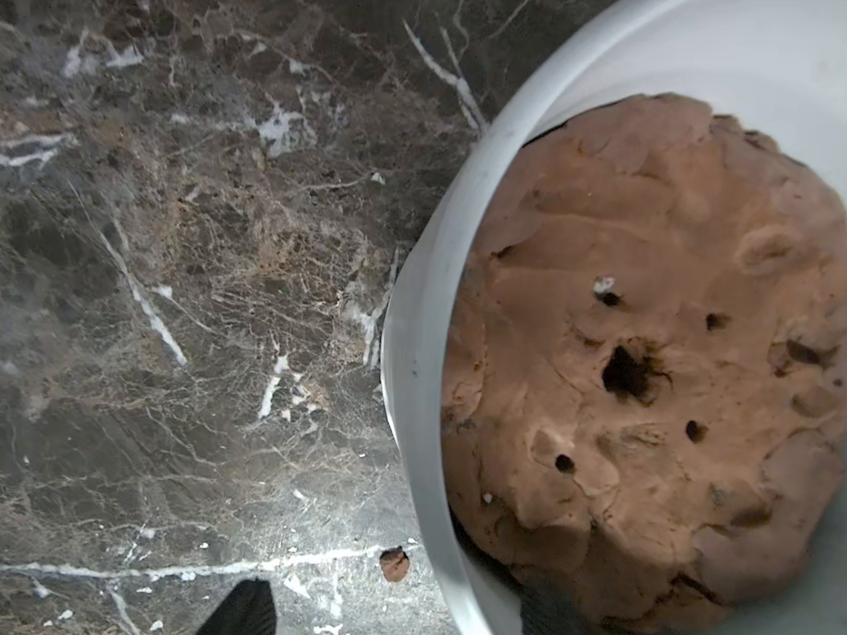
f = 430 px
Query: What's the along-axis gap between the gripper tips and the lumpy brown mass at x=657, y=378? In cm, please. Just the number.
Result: 6.8
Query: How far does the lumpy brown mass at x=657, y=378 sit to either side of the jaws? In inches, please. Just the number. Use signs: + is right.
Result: 3.6
